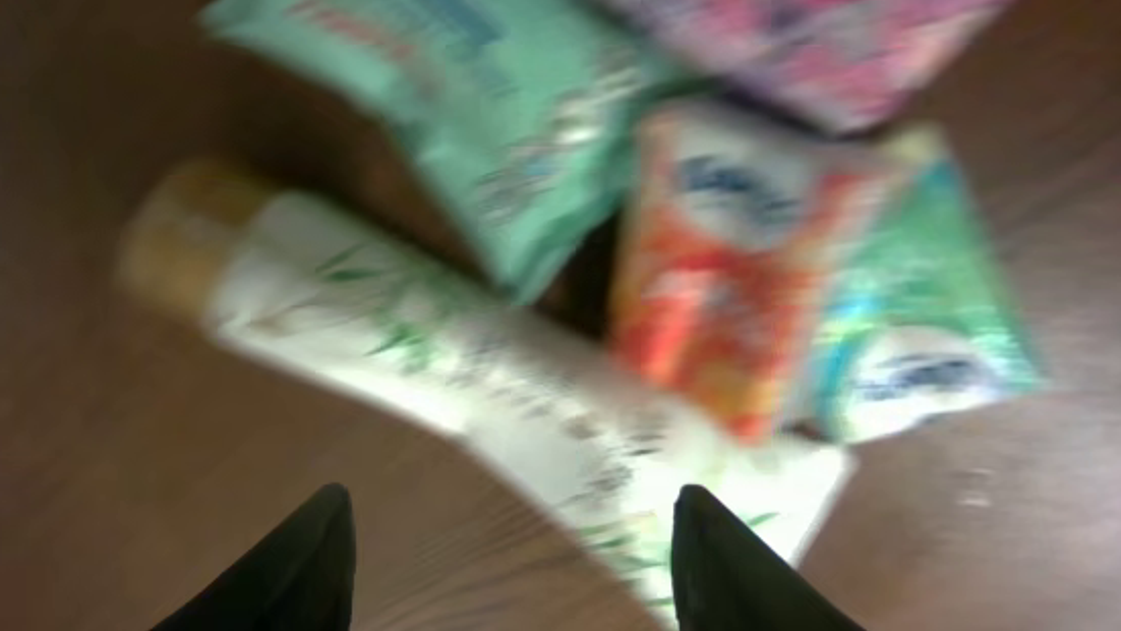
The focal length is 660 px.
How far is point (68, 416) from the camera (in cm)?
25.5
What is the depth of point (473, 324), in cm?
17.5
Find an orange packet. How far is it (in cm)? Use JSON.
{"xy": [757, 200], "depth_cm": 14.3}
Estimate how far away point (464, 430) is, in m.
0.198
